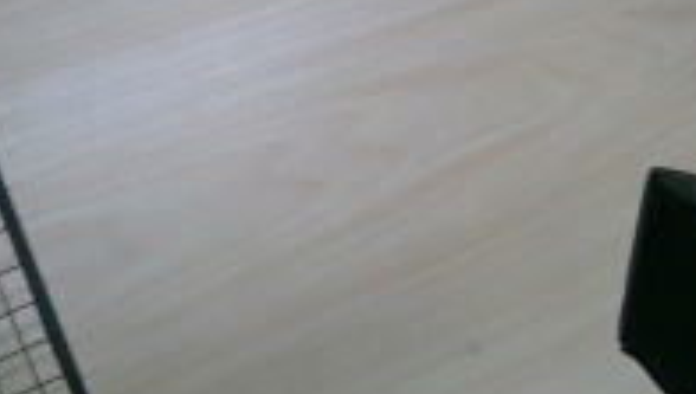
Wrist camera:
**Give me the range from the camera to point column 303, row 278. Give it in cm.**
31.8 cm.

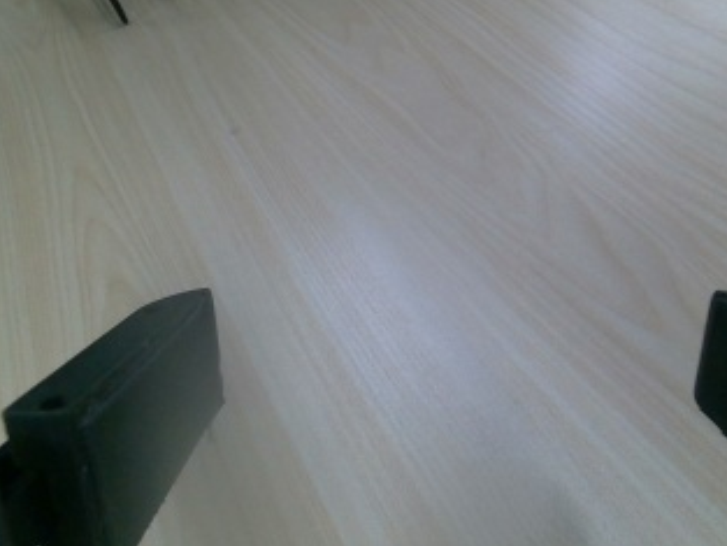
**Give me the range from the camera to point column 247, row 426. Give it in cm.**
17.6 cm.

